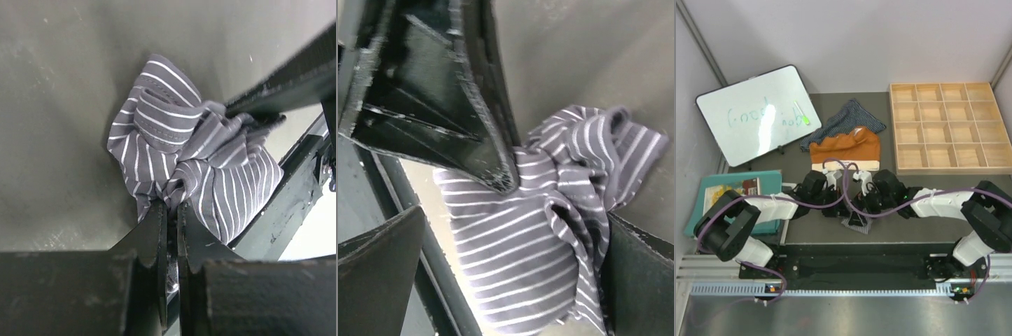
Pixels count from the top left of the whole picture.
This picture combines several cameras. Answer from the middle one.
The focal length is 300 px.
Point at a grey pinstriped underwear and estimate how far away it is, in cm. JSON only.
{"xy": [522, 254], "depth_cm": 13.8}
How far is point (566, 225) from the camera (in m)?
0.13
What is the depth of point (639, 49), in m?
0.14
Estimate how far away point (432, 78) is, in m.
0.11
